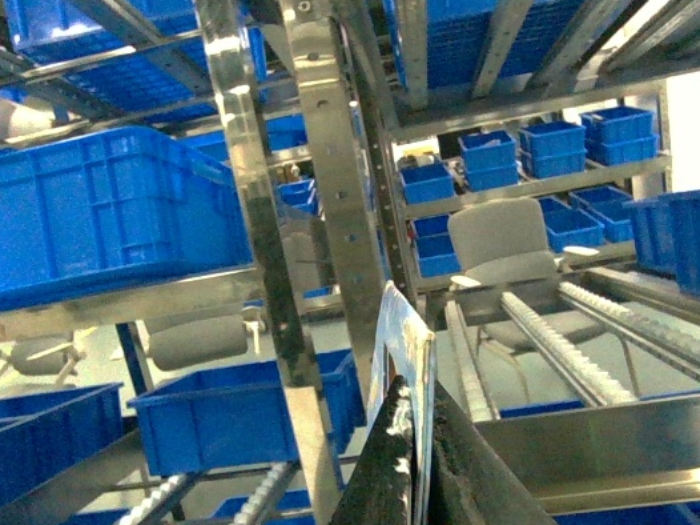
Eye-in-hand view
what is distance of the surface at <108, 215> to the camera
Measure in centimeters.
Depth: 61.0 centimeters.

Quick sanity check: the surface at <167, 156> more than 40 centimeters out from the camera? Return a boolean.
True

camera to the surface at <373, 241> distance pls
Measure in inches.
Roughly 23.8 inches from the viewpoint.

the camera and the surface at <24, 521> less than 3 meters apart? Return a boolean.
True

